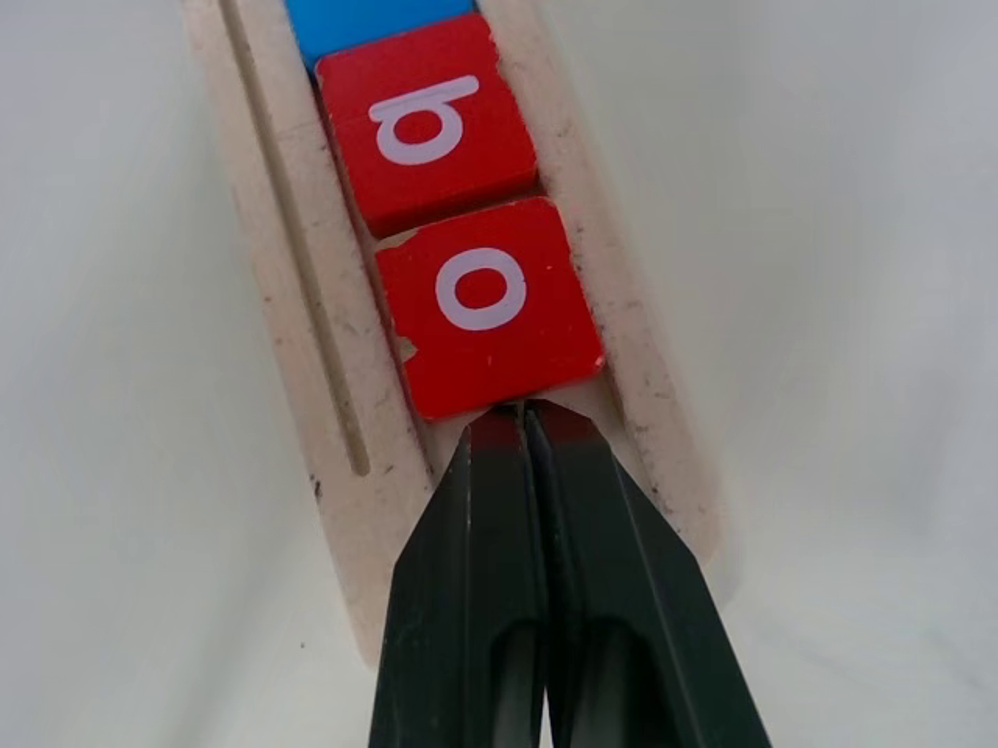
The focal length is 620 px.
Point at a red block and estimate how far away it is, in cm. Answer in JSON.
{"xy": [431, 133], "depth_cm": 10.3}
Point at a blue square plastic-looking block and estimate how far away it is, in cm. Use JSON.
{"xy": [331, 27], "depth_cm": 10.8}
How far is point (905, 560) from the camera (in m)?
0.108
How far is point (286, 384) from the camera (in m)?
0.104
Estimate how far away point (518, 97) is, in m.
0.105
